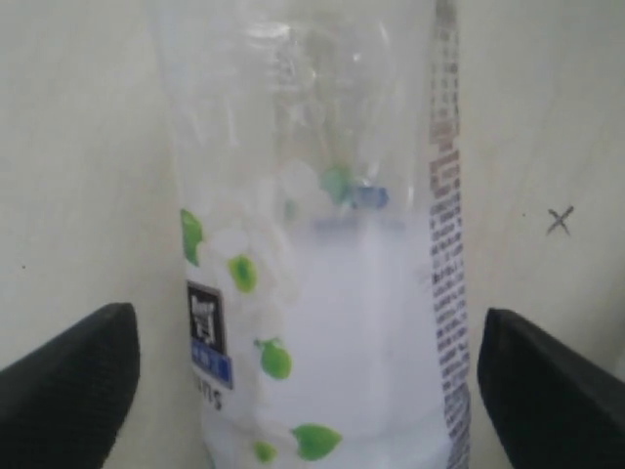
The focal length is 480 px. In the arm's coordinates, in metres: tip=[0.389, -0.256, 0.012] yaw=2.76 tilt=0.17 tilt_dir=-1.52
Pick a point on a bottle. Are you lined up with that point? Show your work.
Bottle: at (315, 149)
Spot straight below the gripper: (317, 340)
Gap right in the image: about 0.002 m
Gap up in the image: about 0.049 m
Image right, in the arm's axes = (cos(yaw), sin(yaw)) = (cos(2.76), sin(2.76)) = (-0.928, 0.372)
Image up, in the arm's axes = (-sin(yaw), cos(yaw)) = (-0.372, -0.928)
Move = gap right * image right + gap up * image up = 0.002 * (-0.928, 0.372) + 0.049 * (-0.372, -0.928) = (-0.020, -0.045) m
Goal = tip + move = (0.389, -0.256) + (-0.020, -0.045) = (0.369, -0.301) m
Distance to move = sqrt((-0.020)^2 + (-0.045)^2) = 0.049 m
Lined up (within 0.02 m)? 0.049 >= 0.02, so no
